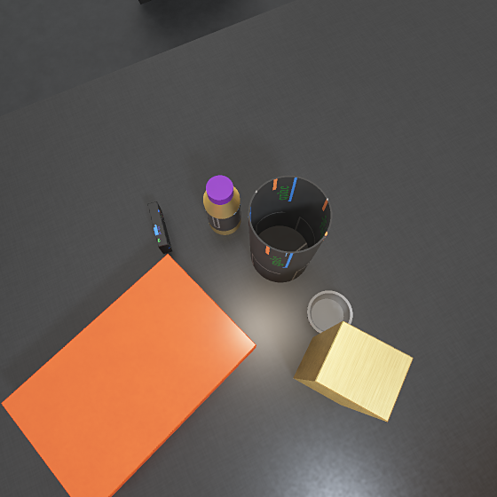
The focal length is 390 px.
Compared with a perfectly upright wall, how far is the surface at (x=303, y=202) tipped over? 1°
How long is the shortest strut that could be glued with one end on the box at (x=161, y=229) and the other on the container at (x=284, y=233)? 10.0 cm
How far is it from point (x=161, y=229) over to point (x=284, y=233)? 15.6 cm
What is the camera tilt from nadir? 18°
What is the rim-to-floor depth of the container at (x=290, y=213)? 12.8 cm
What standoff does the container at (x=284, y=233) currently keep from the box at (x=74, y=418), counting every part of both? 6.7 cm
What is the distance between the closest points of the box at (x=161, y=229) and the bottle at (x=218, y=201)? 5.5 cm
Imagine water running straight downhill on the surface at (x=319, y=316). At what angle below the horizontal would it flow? 0°
